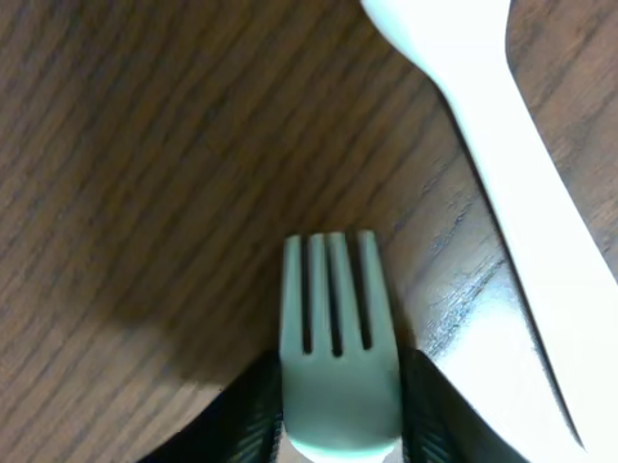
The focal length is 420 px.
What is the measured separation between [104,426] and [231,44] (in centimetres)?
9.4

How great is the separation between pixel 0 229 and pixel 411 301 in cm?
9.0

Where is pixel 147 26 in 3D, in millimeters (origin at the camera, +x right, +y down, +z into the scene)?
(-30, -39, 81)

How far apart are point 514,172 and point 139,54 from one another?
7.6cm

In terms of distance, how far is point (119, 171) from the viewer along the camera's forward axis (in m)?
0.089

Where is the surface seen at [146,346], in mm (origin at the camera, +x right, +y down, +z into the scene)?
(-37, 27, 99)

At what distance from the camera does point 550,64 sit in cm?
7.5

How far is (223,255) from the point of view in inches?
3.60

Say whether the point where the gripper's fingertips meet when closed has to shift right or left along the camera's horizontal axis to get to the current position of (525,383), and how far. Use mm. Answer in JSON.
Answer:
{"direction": "right", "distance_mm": 42}

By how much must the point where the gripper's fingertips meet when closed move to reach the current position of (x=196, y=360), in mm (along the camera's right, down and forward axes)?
(-33, -4, 4)

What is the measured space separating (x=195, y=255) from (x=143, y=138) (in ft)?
0.086

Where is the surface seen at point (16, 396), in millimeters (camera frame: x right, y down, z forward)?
(-71, 40, 106)

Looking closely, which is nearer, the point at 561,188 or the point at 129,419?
the point at 561,188

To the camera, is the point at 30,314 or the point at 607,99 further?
the point at 30,314

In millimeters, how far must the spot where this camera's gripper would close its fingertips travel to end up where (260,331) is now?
22

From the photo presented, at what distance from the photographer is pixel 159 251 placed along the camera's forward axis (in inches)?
3.65

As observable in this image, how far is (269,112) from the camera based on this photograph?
83mm

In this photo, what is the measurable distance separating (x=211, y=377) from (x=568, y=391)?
0.082 metres

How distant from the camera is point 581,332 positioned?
86 mm

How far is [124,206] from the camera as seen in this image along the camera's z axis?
0.298ft

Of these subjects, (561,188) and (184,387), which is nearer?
(561,188)

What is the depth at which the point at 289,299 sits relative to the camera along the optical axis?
8.8 centimetres

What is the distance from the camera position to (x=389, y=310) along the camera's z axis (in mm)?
87

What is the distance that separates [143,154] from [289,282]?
0.039m
